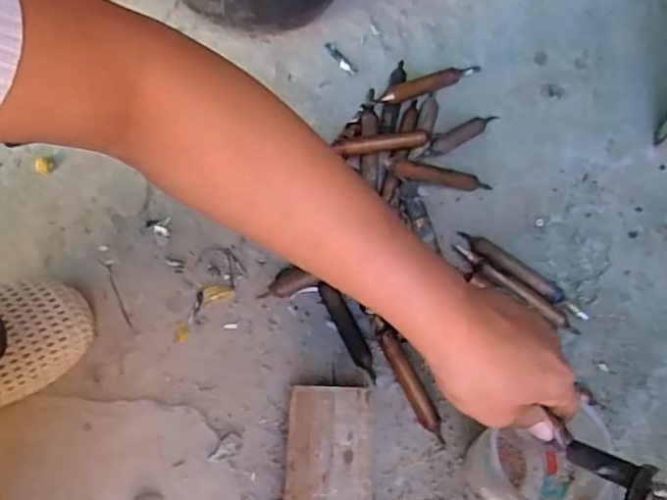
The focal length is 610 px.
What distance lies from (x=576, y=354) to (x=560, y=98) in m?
0.28

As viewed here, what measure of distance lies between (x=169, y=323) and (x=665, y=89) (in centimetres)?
58.4

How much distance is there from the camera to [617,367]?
0.60m

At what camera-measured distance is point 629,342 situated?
23.72 inches

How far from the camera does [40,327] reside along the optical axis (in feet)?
1.77

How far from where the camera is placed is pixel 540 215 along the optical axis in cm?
64.7

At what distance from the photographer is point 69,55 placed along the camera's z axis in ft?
0.81

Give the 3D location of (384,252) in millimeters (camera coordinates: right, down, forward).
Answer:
(27, 1, 320)

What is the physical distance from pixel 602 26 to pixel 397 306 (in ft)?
1.82

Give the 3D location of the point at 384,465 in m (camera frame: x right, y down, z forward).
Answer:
(0.047, 0.196, 0.559)

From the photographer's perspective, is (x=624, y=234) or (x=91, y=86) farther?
(x=624, y=234)

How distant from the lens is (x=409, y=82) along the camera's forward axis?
659mm

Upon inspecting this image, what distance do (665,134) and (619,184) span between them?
2.72 inches

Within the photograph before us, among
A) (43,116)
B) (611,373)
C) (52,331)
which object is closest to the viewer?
(43,116)

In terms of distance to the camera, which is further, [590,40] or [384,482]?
[590,40]

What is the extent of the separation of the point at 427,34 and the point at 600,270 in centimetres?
32.4

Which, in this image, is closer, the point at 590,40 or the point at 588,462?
the point at 588,462

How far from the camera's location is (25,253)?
60.5 centimetres

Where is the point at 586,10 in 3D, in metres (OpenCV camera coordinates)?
(0.296, -0.281, 0.719)

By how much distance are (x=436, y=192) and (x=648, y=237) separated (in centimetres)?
22.3

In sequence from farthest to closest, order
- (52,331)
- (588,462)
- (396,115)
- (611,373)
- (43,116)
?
(396,115) > (611,373) > (52,331) > (588,462) > (43,116)

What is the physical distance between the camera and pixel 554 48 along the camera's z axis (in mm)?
696

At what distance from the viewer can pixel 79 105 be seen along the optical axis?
255mm
